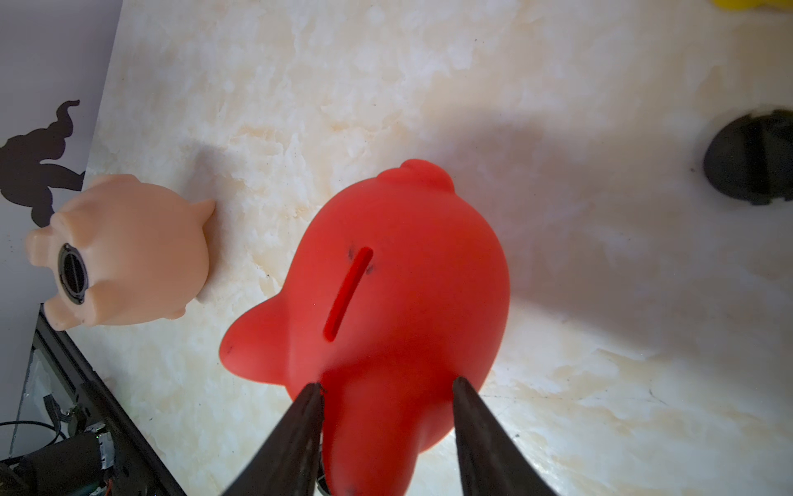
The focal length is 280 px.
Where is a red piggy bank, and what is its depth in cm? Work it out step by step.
Position in the image: (384, 319)
Endpoints: (293, 259), (452, 381)
Size in the image = √((452 − 293)² + (381 − 259)²) = 200 px
Actual size ≈ 7.0 cm
Distance from the camera = focal length × actual size ÷ size in the image = 280 × 7.0 ÷ 200 = 9.8 cm
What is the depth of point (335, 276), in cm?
9.5
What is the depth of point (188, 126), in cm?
31.9
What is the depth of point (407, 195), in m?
0.10
